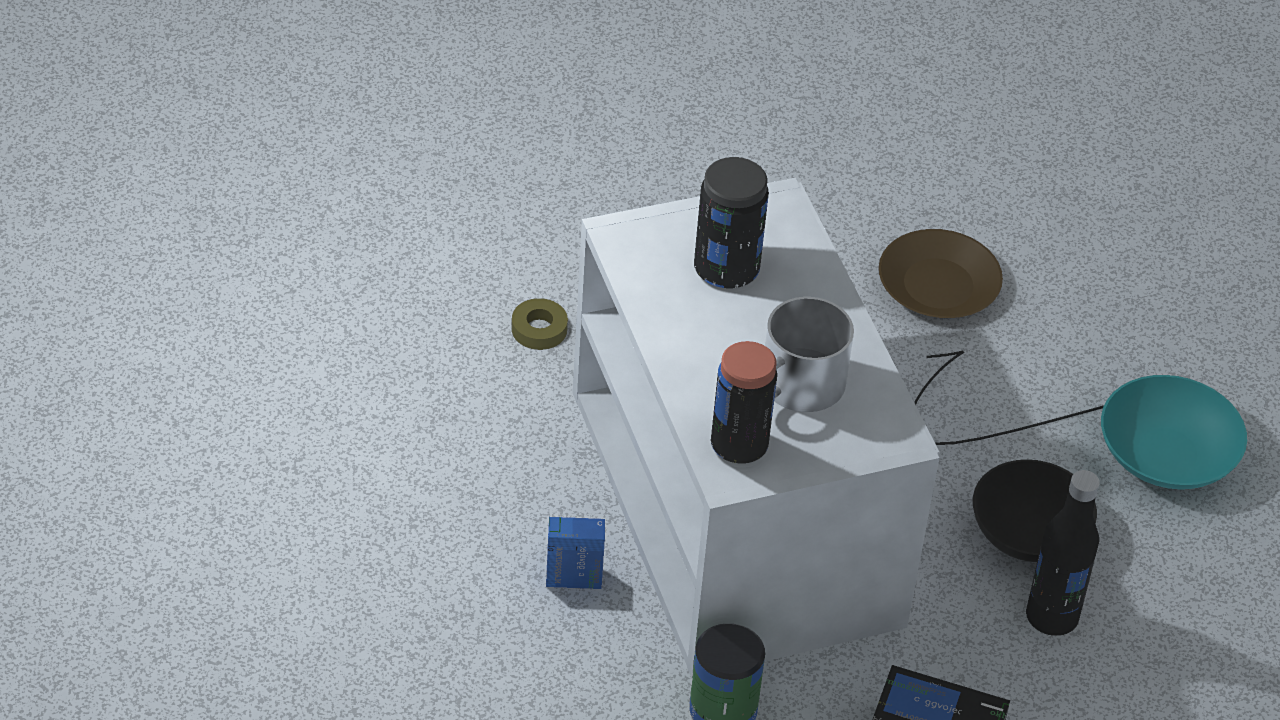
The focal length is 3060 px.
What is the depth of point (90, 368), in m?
3.599
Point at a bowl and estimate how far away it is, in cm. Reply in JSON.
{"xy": [1173, 431], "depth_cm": 361.6}
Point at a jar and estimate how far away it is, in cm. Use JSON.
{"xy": [731, 222], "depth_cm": 325.8}
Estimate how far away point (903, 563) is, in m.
3.308
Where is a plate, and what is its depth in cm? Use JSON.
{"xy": [940, 273], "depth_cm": 377.4}
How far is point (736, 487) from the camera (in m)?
3.148
